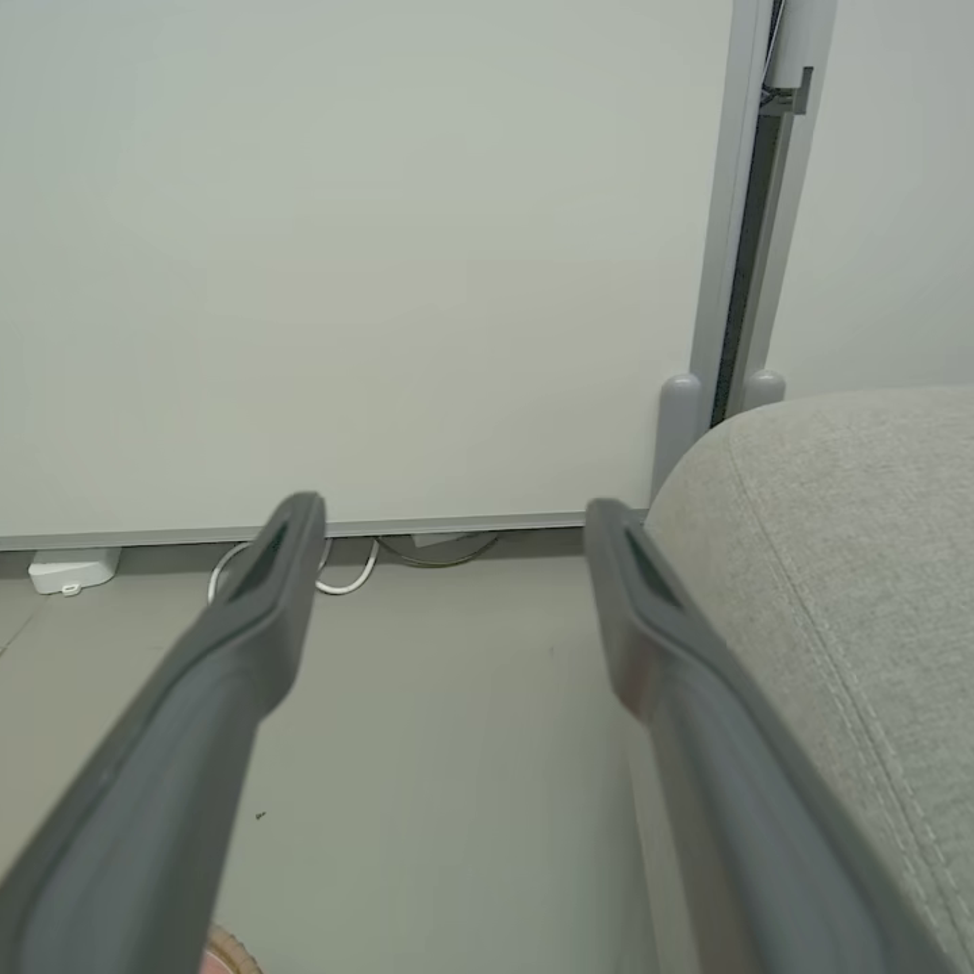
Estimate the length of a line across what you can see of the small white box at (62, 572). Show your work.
True span: about 9.9 cm
Opposite edges: (29, 574), (115, 570)
Span in the image = sqrt((115 - 29)^2 + (574 - 570)^2) = 86 px
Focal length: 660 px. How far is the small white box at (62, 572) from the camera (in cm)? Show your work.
Depth = focal length * true span / span in the image = 660 * 9.9 / 86 = 76.0 cm
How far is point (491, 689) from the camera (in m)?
0.648
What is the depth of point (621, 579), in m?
0.087
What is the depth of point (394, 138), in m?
0.538
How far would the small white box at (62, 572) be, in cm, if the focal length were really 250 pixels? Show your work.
Depth = focal length * true span / span in the image = 250 * 9.9 / 86 = 28.8 cm
